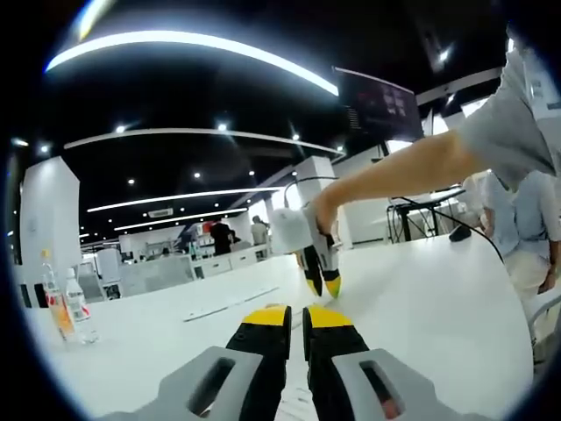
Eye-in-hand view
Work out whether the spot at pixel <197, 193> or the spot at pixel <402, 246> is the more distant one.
spot at pixel <197, 193>

